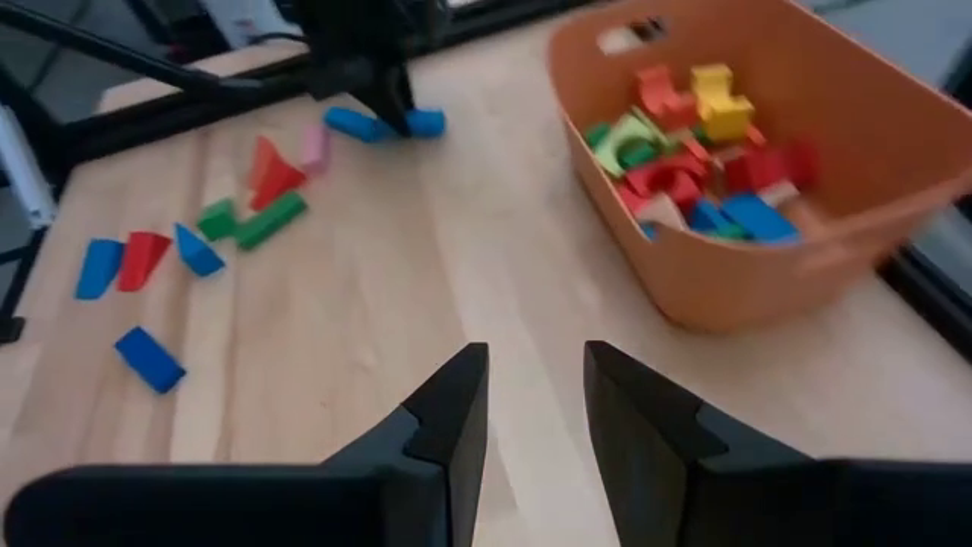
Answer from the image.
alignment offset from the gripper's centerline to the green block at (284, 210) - 21 centimetres to the left, 5 centimetres down
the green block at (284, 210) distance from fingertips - 44 centimetres
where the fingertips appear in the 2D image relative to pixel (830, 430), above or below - above
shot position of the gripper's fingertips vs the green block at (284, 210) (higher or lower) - lower
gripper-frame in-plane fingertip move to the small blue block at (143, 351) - 30 centimetres to the left, 15 centimetres down
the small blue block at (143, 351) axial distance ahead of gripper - 26 centimetres
